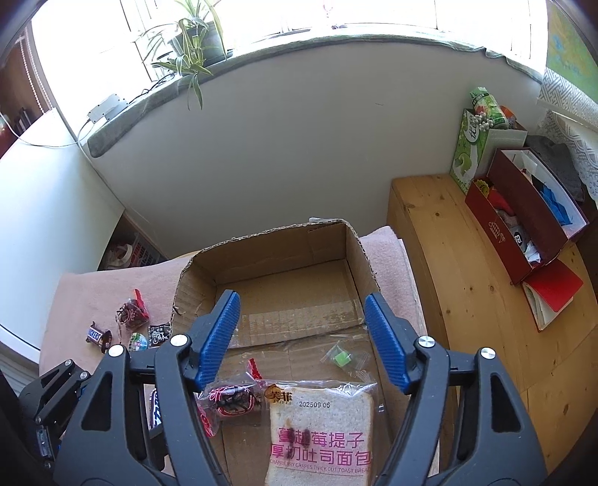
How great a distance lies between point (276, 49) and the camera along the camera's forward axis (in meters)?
0.37

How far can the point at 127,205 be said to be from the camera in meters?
0.69

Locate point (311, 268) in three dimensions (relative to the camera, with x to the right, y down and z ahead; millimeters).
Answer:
(12, 35, 248)

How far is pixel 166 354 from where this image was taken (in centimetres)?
6.3

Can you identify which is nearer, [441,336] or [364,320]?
[364,320]

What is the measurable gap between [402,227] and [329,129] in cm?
35.3

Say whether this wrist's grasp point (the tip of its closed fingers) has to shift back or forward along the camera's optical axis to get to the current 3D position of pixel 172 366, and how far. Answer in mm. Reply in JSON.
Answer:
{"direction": "back", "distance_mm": 72}

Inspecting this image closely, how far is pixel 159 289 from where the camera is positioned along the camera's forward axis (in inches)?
10.88

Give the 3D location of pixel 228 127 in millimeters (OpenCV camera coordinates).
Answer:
(-179, -273, 514)

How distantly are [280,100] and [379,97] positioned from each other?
238 mm

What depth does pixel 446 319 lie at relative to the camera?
39.5 cm

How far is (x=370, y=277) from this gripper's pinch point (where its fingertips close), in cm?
6.7

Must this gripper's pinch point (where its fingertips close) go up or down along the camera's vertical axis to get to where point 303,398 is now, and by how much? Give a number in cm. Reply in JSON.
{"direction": "down", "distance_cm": 7.9}

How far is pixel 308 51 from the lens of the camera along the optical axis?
1.240 ft

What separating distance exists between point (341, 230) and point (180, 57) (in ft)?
1.29

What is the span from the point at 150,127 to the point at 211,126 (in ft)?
0.60

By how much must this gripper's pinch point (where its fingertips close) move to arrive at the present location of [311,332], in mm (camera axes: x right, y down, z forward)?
(9, 54, 75)

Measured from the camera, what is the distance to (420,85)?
1.383 feet

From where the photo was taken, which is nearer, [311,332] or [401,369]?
[401,369]

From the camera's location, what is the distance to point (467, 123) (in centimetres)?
45.7

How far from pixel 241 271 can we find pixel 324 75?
17.82 inches

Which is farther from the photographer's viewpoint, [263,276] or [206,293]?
[263,276]

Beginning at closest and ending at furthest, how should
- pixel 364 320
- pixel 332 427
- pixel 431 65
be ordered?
1. pixel 332 427
2. pixel 364 320
3. pixel 431 65

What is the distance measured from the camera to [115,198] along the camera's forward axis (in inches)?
26.10

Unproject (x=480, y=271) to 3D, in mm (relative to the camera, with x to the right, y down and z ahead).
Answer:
(439, 85, 430)

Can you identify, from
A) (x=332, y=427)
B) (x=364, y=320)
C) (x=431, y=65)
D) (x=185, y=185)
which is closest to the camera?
(x=332, y=427)

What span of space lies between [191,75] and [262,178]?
14.07 inches
